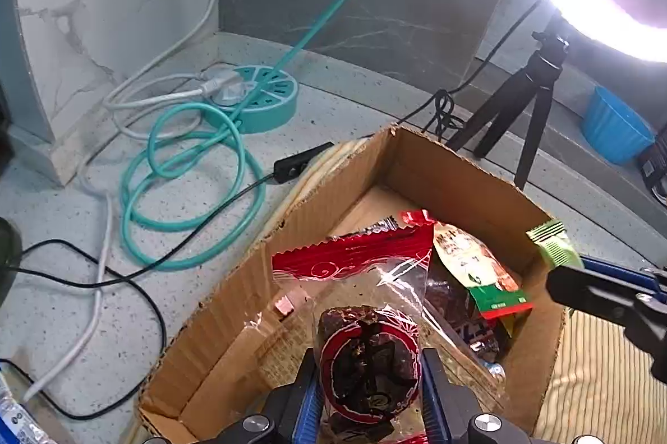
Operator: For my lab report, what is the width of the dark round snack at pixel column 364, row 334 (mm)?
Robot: 30
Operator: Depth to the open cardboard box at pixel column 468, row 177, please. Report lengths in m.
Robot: 0.252
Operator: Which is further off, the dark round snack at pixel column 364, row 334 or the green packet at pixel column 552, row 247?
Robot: green packet
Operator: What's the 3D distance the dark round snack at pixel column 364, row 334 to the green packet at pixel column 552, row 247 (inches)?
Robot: 4.3
